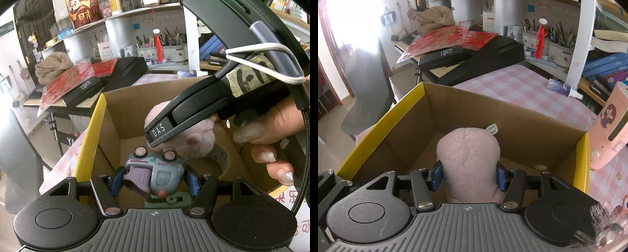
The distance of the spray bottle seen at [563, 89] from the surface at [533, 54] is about 242 millimeters.
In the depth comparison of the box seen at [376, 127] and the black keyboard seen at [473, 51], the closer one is the box.
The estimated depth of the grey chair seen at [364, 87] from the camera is 866 millimeters.
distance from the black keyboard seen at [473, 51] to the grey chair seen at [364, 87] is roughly 908 millimeters
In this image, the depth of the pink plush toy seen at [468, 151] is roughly 122 millimeters.
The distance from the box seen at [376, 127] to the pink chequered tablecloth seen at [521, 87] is 368 millimeters.
